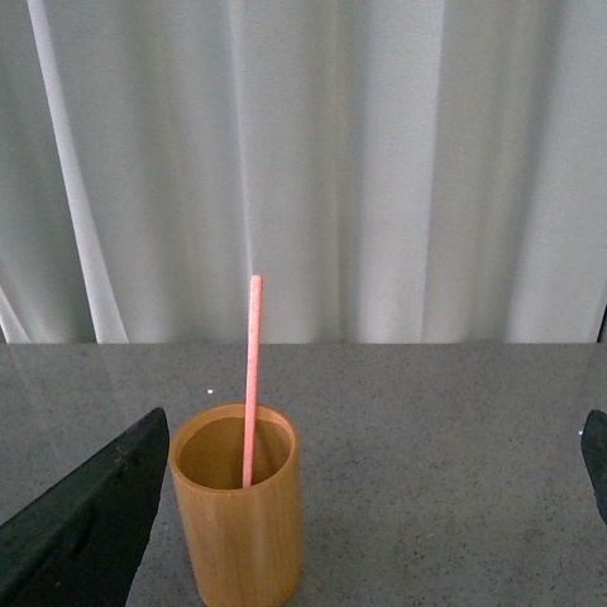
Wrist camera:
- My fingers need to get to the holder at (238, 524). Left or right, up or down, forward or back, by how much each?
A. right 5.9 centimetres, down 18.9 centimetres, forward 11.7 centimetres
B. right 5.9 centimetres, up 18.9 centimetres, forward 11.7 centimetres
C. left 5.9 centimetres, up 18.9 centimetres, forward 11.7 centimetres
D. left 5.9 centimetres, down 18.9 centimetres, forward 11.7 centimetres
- D
